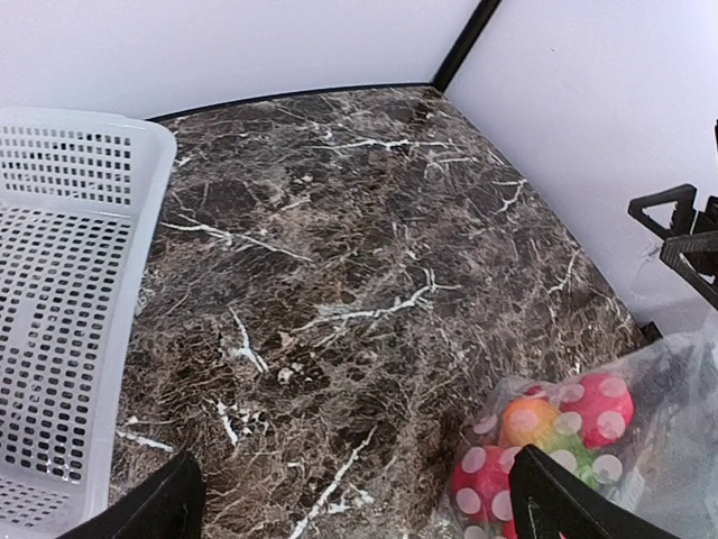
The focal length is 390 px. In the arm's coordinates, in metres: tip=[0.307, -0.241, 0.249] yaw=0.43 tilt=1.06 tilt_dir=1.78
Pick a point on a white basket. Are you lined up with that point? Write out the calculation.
White basket: pixel (83, 174)
Going straight down, the gripper lands at: (251, 491)
Offset right in the image ≈ -0.220 m
Offset up in the image ≈ 0.255 m
Image right, in the arm's axes = (cos(yaw), sin(yaw)) = (cos(0.43), sin(0.43)) = (0.909, 0.417)
Image up, in the arm's axes = (-sin(yaw), cos(yaw)) = (-0.417, 0.909)
Move = offset right · image right + offset up · image up = -0.220 · (0.909, 0.417) + 0.255 · (-0.417, 0.909) = (-0.306, 0.140) m
Target = tip + move = (0.307, -0.241) + (-0.306, 0.140) = (0.001, -0.101) m
Length of the move = √((-0.306)² + 0.140²) = 0.337 m
Lined up (within 0.02 m)? 0.337 ≥ 0.02, so no
